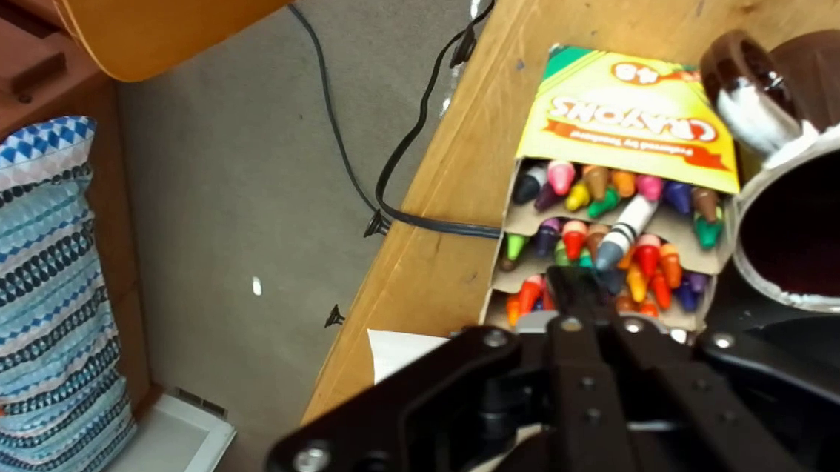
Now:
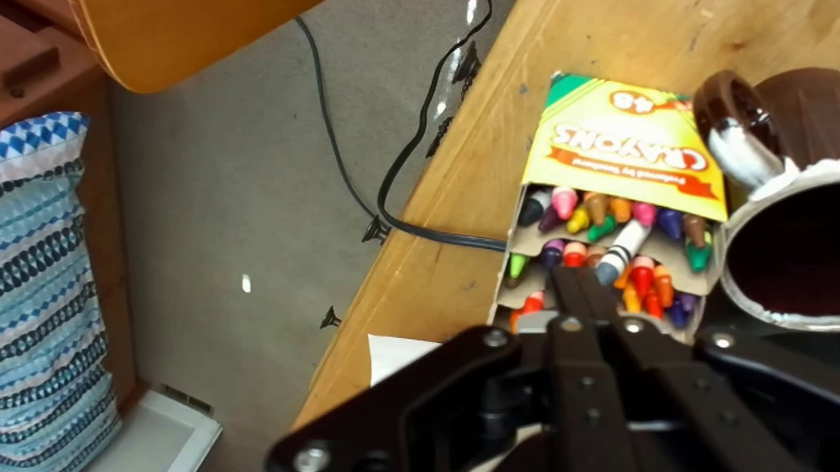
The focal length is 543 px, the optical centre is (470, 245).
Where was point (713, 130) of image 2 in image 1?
[723, 92]
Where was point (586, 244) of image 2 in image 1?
[586, 223]
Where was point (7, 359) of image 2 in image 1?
[20, 363]
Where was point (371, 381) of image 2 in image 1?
[374, 378]
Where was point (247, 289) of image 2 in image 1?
[257, 292]
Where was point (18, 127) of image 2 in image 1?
[25, 132]
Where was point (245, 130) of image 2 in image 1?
[252, 132]
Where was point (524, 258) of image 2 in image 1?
[520, 238]
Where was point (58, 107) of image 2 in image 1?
[65, 111]
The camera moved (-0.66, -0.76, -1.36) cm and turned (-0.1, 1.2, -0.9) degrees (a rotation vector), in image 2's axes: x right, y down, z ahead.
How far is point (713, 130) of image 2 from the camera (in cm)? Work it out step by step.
Same point in image 1: (723, 92)
Lens distortion: small
Corrected for the turn = (723, 92) rotated by (0.1, -1.2, 0.9) degrees = (712, 96)
Parallax in y = 96 - 130 = -34 px
Pixels from centre = 96 - 245 = -149 px
Depth = (focal length · move down - pixels from centre · move ahead) / parallax = (543 · (-0.76) - (-149) · (-1.36)) / (-34) = (-412.68 - 202.64) / (-34) = -615.32 / (-34) = 18.1 cm
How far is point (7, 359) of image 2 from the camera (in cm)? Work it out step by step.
Same point in image 1: (20, 363)
Lens distortion: small
Corrected for the turn = (20, 363) rotated by (0.1, -1.2, 0.9) degrees = (-1, 357)
Parallax in x = -1 - 7 = -8 px, too small to triangulate
Depth by eye ≈ 141.6 cm
